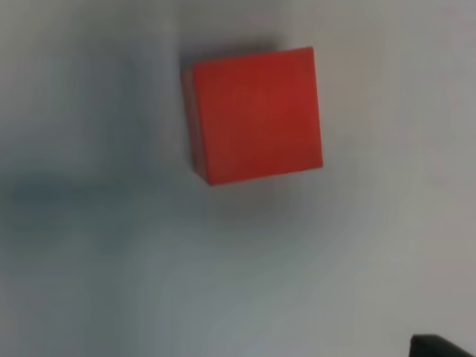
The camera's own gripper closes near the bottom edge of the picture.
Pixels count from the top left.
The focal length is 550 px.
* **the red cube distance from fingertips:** 3 inches
